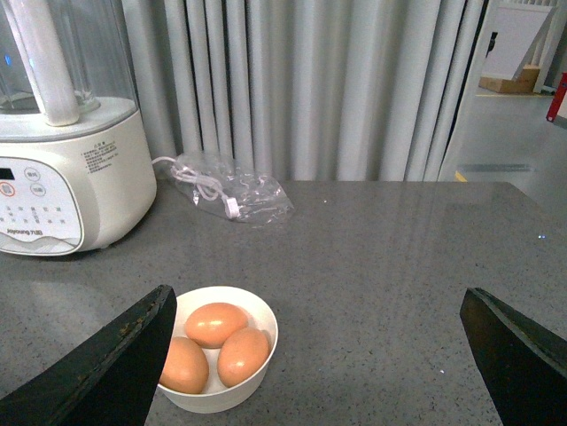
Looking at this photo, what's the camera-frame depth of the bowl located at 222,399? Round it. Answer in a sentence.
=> It's roughly 27 cm from the lens.
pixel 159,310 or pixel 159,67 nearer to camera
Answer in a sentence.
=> That would be pixel 159,310.
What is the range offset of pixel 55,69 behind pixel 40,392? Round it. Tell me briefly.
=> About 31 cm.
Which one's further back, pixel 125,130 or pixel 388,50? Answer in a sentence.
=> Pixel 388,50 is more distant.
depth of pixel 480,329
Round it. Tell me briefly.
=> Somewhere near 9 cm.
